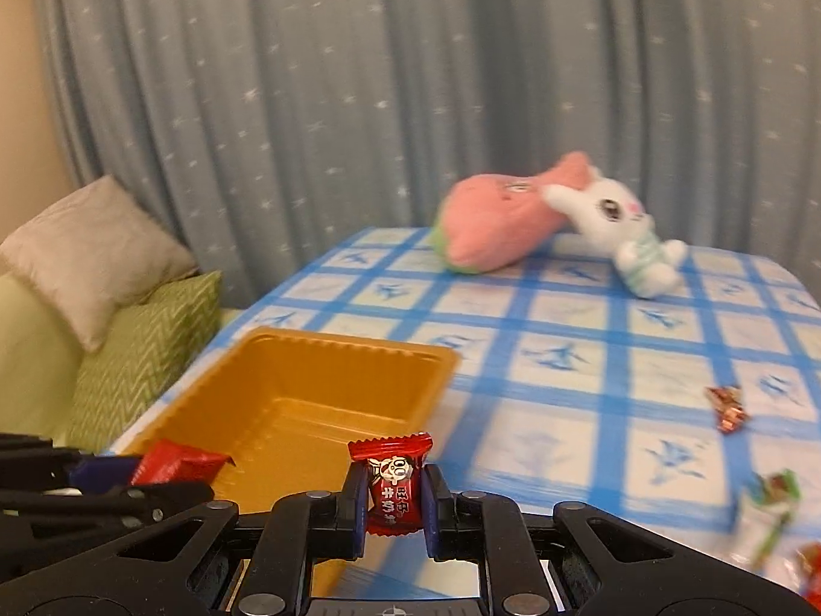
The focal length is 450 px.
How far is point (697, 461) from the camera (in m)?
0.294
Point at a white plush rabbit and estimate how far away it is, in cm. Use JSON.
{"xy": [607, 215], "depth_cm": 45.9}
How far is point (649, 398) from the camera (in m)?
0.360
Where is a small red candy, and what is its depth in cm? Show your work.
Pixel: (396, 460)
Opposite edges: (389, 438), (401, 534)
Apparent size = sqrt((401 - 389)**2 + (534 - 438)**2) = 97 px
Actual size ~ 2.9 cm
Distance from the camera = focal length * actual size / apparent size = 450 * 2.9 / 97 = 13.5 cm
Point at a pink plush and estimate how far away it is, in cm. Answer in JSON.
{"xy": [493, 220], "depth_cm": 53.4}
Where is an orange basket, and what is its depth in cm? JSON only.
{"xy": [285, 402], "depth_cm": 43.8}
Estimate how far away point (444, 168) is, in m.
0.786
